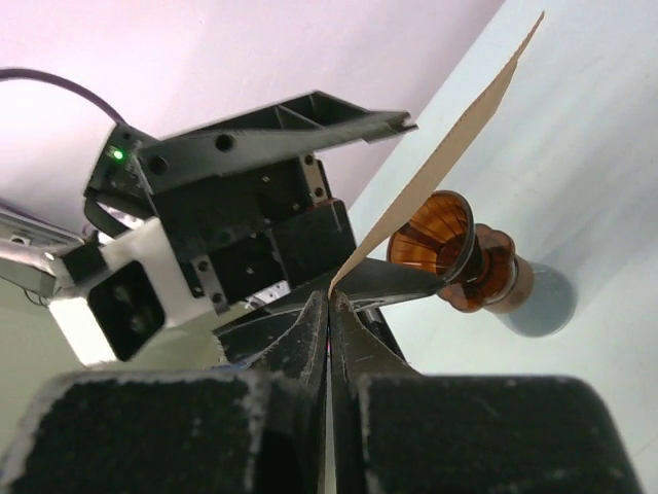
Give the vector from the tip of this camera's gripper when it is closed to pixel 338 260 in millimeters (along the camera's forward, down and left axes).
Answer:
(100, -10, -4)

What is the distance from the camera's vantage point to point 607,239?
0.452m

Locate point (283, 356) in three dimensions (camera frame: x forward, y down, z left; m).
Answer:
(0.084, 0.022, 0.011)

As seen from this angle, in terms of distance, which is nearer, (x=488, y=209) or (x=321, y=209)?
(x=321, y=209)

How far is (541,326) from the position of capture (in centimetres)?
47.5

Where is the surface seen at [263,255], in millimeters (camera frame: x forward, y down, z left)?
(237, 4, 41)

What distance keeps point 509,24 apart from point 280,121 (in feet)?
2.329

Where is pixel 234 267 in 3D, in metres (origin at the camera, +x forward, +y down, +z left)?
(0.230, 0.010, 0.056)

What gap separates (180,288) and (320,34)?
701 millimetres

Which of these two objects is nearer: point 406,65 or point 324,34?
point 324,34

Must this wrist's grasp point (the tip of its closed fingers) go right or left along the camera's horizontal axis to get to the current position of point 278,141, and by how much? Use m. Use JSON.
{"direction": "left", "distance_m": 0.024}

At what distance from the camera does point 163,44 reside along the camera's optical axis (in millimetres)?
716

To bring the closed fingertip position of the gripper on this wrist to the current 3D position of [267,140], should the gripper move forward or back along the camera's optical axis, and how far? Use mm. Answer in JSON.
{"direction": "forward", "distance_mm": 32}

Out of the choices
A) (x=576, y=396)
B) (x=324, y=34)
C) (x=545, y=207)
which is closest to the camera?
(x=576, y=396)

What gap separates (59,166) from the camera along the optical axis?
0.796m

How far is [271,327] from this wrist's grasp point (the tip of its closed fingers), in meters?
0.076

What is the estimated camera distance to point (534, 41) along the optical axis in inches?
26.08

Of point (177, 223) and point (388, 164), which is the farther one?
point (388, 164)

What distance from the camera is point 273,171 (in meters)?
0.230

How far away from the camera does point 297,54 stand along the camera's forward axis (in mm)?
777

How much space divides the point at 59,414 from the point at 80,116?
0.892 metres

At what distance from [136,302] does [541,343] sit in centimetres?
44.2

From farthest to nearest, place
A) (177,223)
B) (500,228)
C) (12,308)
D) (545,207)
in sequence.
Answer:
(12,308) → (500,228) → (545,207) → (177,223)

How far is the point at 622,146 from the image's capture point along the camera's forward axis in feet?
1.568

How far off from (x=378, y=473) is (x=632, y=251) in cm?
50.7

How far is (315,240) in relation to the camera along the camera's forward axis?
242 mm

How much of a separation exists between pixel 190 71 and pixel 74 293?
689mm
